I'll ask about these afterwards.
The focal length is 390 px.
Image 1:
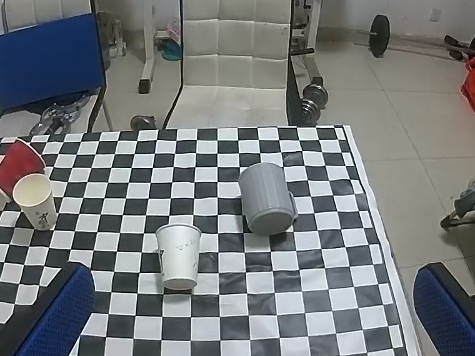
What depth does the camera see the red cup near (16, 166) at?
Approximately 0.682 metres
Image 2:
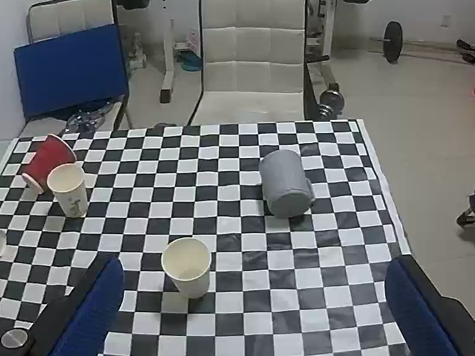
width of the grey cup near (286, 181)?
Approximately 0.088 metres
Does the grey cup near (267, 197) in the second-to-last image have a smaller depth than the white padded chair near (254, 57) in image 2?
Yes
